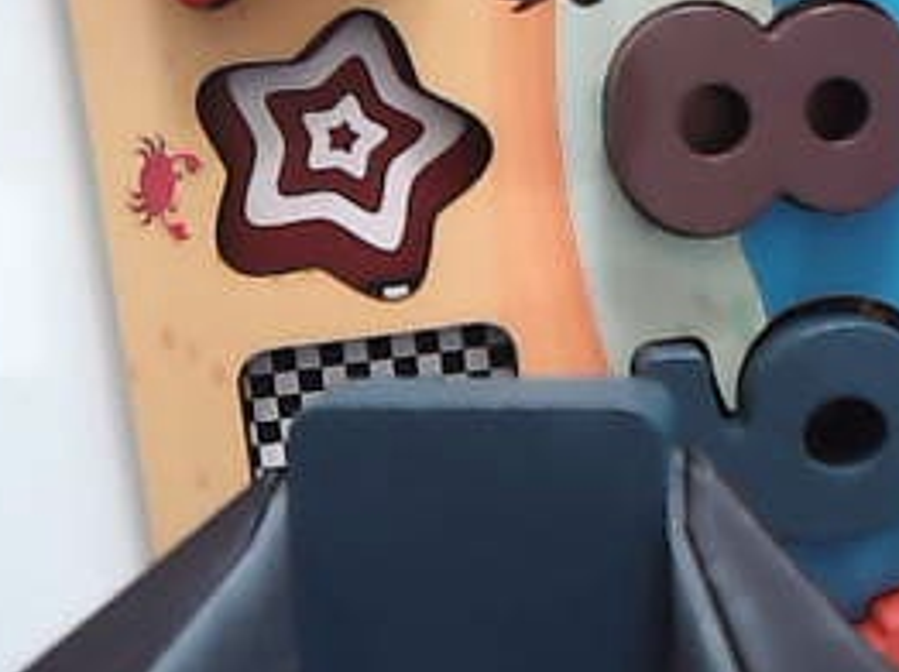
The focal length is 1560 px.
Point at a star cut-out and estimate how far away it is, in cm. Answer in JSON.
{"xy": [341, 152], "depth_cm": 18.9}
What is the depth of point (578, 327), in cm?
19.0
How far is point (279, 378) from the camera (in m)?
0.190
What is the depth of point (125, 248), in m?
0.184
